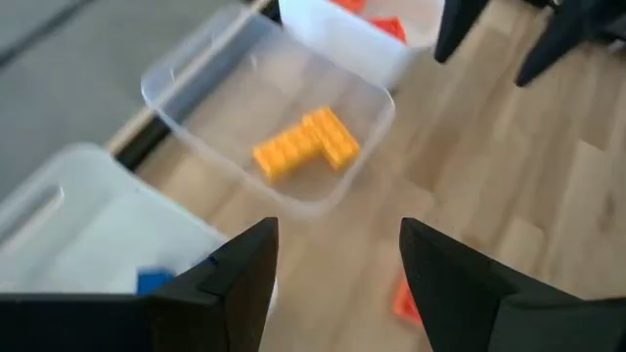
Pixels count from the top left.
> Give me a length estimate for the orange-yellow block at pixel (339, 145).
[A] 0.039 m [B] 0.067 m
B
> What's the minimum gripper opening that fits around the orange-yellow block at pixel (339, 145)?
[A] 0.017 m [B] 0.054 m [C] 0.030 m [D] 0.097 m
C
> Depth of the orange-yellow block at pixel (339, 145) from the viewer?
[A] 0.167 m [B] 0.629 m [C] 0.086 m [D] 0.324 m
D
